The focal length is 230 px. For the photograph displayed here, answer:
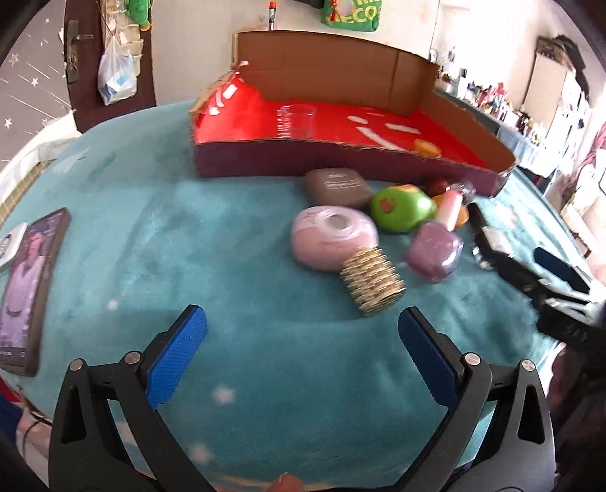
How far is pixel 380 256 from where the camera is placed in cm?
12.3

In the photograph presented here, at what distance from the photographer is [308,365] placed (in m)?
0.101

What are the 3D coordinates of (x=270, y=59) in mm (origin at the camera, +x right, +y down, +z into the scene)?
(-51, -307, 305)

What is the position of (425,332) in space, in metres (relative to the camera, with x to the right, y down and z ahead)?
(0.051, 0.037, 0.082)

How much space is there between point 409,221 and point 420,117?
35.8cm

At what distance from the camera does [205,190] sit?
18.1 cm

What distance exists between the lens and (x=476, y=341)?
11.0 cm

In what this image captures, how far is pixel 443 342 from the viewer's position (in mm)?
72

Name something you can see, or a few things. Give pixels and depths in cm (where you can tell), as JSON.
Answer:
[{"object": "phone", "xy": [27, 291]}, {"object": "clear cup", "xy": [297, 121]}, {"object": "round pink case", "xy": [333, 238], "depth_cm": 12.9}, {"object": "gold studded tube", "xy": [373, 282], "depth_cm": 11.3}]

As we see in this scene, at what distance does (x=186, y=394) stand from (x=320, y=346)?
0.071m

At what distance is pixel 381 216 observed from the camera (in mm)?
155

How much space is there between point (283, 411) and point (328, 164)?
17.9 cm

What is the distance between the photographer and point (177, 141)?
24.7 centimetres

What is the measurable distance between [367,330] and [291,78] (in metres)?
0.400

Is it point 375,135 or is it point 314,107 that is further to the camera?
point 314,107

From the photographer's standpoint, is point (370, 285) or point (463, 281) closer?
point (370, 285)

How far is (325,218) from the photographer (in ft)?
0.454

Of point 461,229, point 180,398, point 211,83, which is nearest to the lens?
point 180,398
